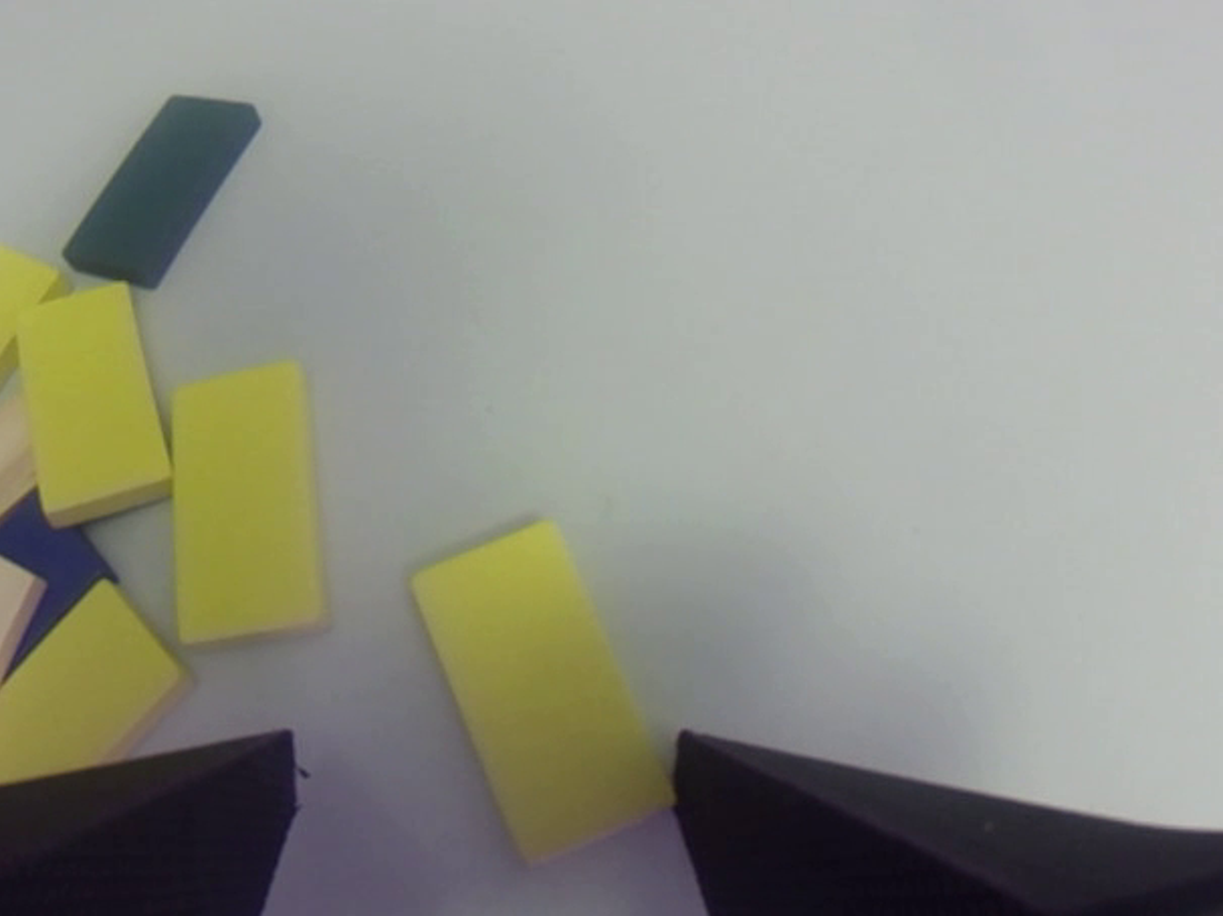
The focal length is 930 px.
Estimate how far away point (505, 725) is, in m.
0.117
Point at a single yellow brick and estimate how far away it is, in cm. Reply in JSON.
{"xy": [533, 684], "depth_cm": 11.8}
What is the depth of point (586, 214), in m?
0.148
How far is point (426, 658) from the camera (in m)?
0.125
